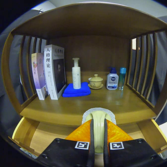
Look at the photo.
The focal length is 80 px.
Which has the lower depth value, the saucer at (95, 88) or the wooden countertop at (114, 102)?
wooden countertop
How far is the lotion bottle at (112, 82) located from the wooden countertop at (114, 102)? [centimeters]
14
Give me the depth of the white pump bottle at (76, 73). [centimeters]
39
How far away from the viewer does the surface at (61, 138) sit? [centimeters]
24
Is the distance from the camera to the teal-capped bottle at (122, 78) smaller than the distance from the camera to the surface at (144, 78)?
No
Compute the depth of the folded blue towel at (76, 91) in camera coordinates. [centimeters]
37
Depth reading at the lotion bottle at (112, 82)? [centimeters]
39
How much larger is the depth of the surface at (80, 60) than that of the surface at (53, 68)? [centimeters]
15
